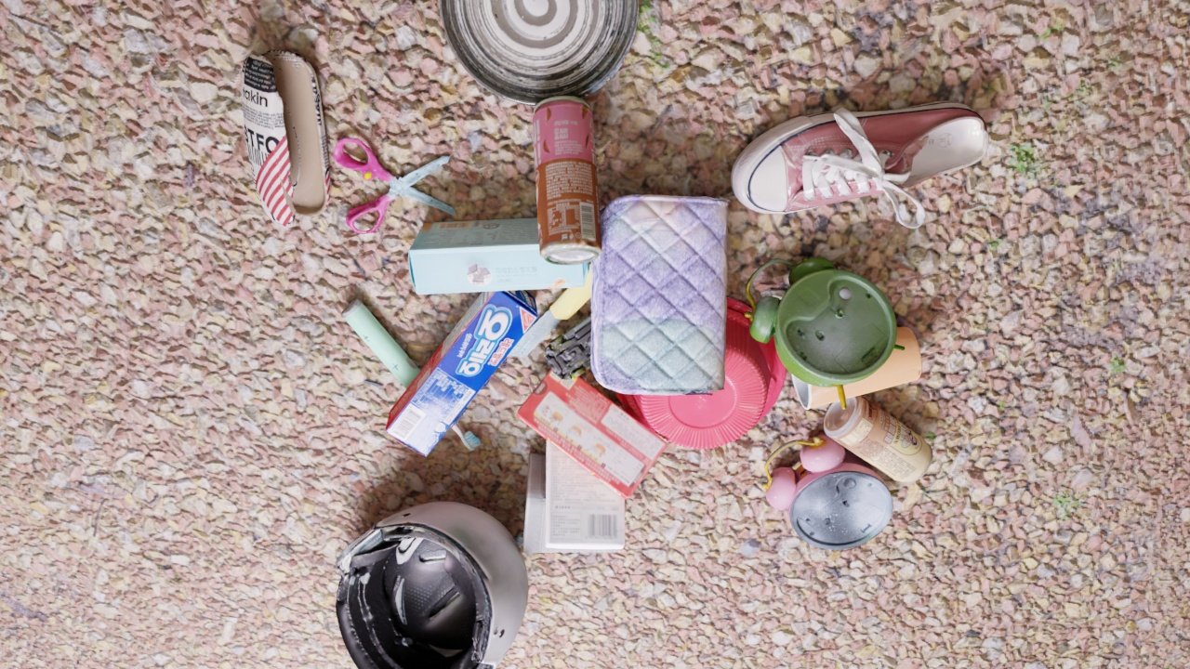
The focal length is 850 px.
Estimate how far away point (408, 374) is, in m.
0.943
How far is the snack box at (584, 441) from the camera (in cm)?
93.0
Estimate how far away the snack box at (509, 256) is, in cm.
85.6
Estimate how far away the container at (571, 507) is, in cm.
99.8
